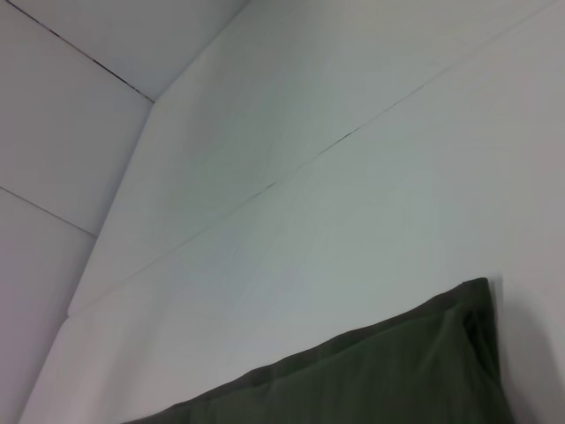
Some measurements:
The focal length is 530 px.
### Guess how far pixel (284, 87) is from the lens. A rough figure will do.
72 centimeters

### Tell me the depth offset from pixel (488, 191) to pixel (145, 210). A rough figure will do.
60 centimeters

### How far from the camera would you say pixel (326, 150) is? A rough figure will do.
54 centimeters

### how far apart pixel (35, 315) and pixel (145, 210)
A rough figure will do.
29 centimeters

